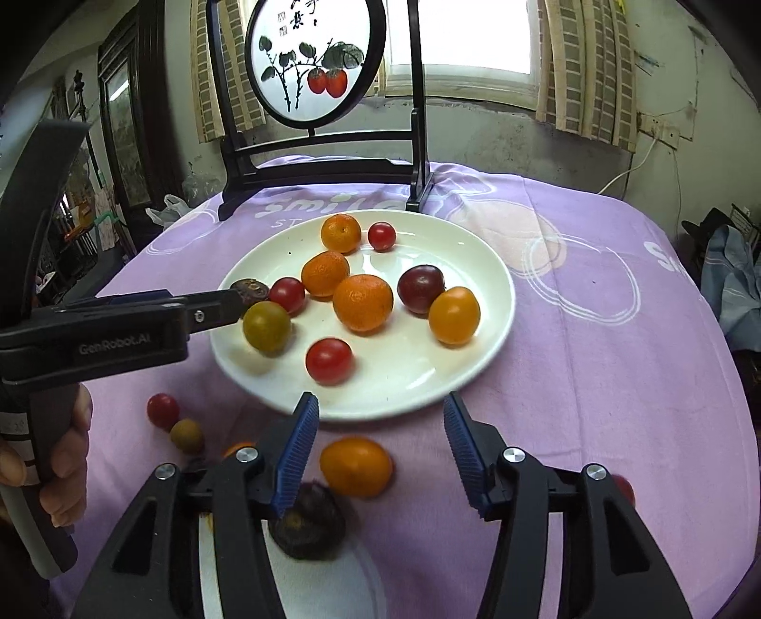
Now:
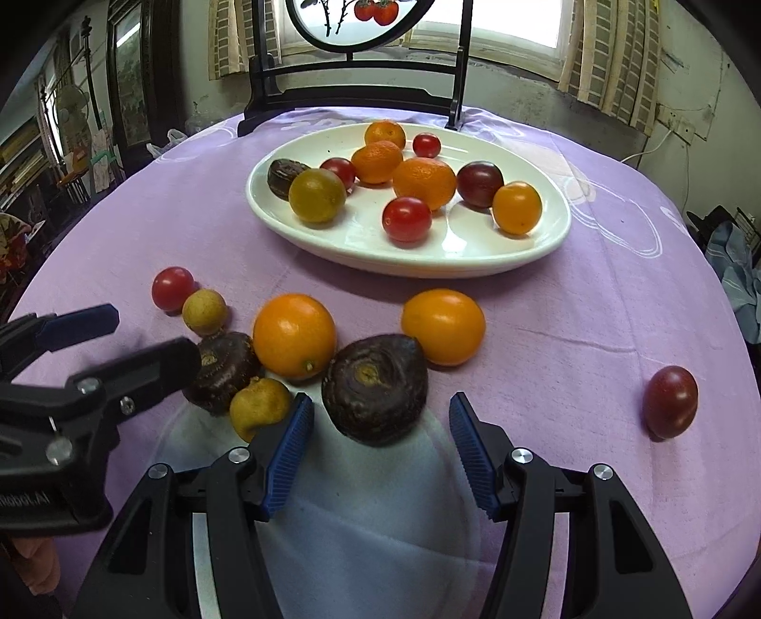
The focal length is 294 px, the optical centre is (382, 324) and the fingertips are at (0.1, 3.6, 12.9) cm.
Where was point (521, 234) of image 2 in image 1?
[460, 344]
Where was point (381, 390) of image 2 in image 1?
[306, 530]
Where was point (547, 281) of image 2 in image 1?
[485, 391]
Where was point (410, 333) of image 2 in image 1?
[327, 477]
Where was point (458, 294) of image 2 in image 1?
[368, 445]
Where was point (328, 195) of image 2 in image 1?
[272, 335]
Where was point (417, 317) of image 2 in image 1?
[332, 466]
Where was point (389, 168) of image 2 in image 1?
[333, 284]
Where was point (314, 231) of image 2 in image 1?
[266, 362]
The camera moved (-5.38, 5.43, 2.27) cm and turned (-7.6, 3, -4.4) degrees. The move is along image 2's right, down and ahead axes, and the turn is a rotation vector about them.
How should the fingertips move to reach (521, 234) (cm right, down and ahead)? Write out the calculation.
Same point in image 1: (460, 344)
Lens distortion: too large to triangulate
Depth by eye ≈ 18.5 cm
Right of the camera ≈ 9.9 cm
Down from the camera ≈ -6.4 cm
Offset = (right, down, depth) - fingertips = (9.9, -6.4, 18.5) - (0.1, 3.6, 12.9) = (9.8, -10.0, 5.6) cm
Between the fingers? no
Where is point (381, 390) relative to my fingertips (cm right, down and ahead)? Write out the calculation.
Same point in image 1: (306, 530)
Lens distortion: too large to triangulate
Depth by eye ≈ 10.8 cm
Right of the camera = (x - centre x) × depth / focal length = (381 - 382) × 10.8 / 294 = 0.0 cm
Down from the camera = (y - centre y) × depth / focal length = (390 - 324) × 10.8 / 294 = 2.4 cm
Offset = (right, down, depth) - fingertips = (0.0, 2.4, 10.8) - (0.1, 3.6, 12.9) = (-0.1, -1.2, -2.1) cm
Between the fingers? maybe
